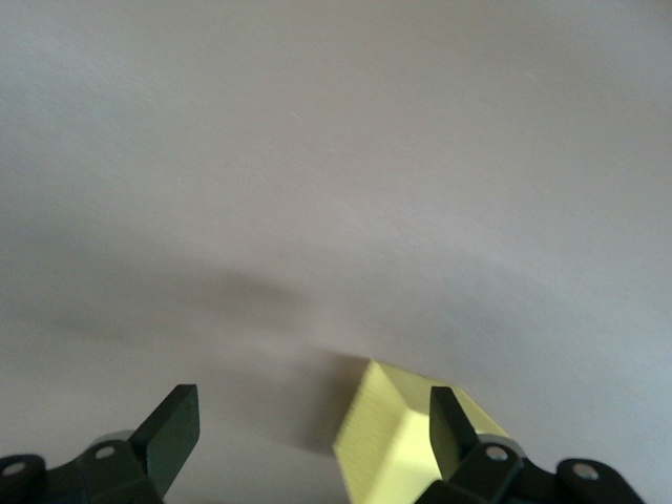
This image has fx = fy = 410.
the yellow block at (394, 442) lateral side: Right
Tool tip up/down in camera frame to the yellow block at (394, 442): Down
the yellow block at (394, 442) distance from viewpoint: 7 in
